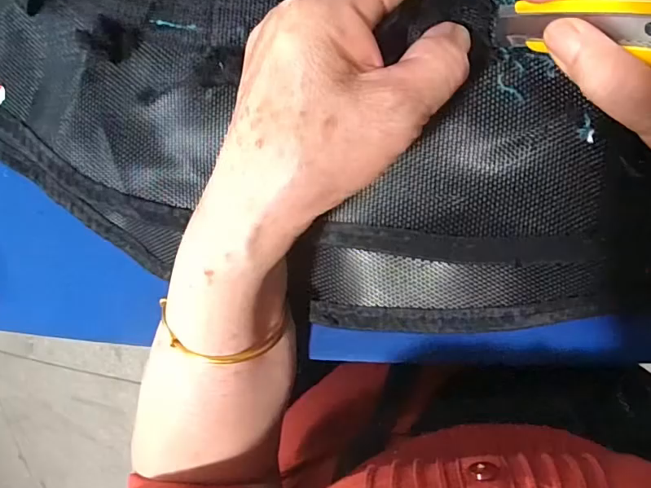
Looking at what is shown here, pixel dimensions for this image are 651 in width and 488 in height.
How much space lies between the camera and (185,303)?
0.22 m

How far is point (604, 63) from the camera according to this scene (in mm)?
144

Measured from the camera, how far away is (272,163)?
17.3cm

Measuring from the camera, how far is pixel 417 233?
0.24 m

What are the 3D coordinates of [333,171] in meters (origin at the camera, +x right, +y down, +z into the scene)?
(0.003, -0.026, 0.176)

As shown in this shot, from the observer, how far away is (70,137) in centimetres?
25.6

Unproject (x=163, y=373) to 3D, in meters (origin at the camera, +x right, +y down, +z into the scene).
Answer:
(-0.088, 0.067, 0.249)

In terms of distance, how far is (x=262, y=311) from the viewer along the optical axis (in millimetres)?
237

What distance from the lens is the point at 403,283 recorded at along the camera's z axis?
0.25 meters

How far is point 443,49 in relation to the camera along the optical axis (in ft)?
0.59

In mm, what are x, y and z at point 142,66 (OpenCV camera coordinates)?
(-99, -94, 240)

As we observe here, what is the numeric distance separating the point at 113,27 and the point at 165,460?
245 millimetres

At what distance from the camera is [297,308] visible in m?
0.28
